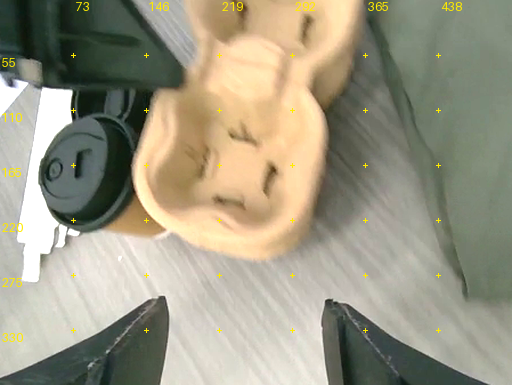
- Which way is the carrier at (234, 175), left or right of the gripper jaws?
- Left
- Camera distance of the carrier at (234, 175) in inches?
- 11.7 in
